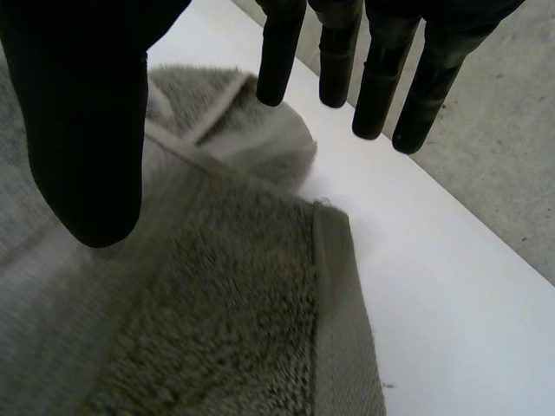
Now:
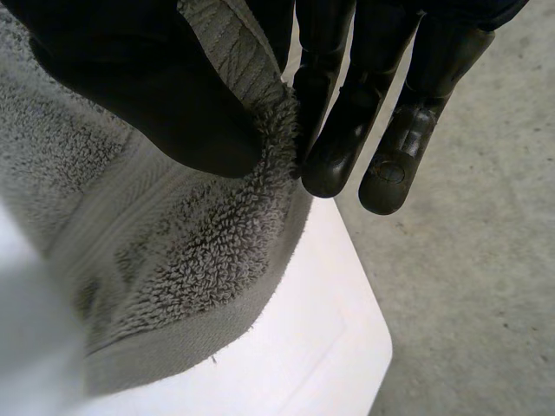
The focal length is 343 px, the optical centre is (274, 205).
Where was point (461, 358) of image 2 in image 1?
out of view
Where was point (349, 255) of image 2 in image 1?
[532, 281]
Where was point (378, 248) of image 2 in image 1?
out of view
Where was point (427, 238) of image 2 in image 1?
out of view
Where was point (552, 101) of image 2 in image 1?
out of view
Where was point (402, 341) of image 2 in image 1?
out of view
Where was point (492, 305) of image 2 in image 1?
out of view
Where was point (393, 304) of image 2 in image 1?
out of view
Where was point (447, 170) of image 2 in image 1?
out of view
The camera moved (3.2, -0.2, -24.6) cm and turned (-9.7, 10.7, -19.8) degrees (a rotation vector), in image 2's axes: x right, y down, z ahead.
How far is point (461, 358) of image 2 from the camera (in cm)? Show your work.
Match in image 1: out of view, so can't triangulate
Estimated depth ≈ 65.7 cm
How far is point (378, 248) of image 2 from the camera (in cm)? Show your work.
Match in image 1: out of view, so can't triangulate
Estimated depth ≈ 70.9 cm
